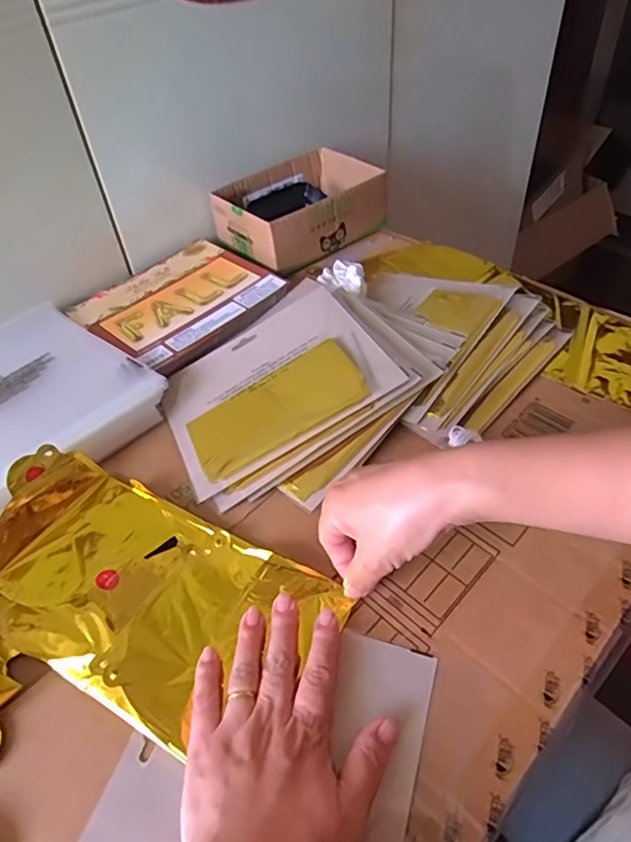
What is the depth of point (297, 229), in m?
0.669
